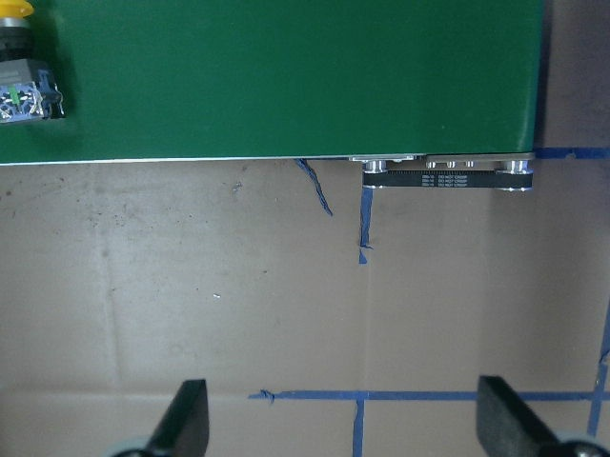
How far is point <434, 51> from where the picture was taken (cm)? Return JSON.

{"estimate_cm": 30.8}

Guess how far point <437, 371> is from the lens. (in cm) Return JSON.

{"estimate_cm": 43.9}

Find the depth of point <326, 89>. (in cm) Return JSON.

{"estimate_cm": 31.4}

If I'm looking through this camera, how far away is point <87, 269> (cm)? Return JSON.

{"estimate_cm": 42.2}

Quick one: depth of point <398, 327> (cm)? Return JSON.

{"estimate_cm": 43.0}

What distance separates point <299, 330> from the camera (cm)? Return JSON.

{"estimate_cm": 43.3}

Distance of point <549, 350> from the lens (cm)? Return JSON.

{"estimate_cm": 43.2}

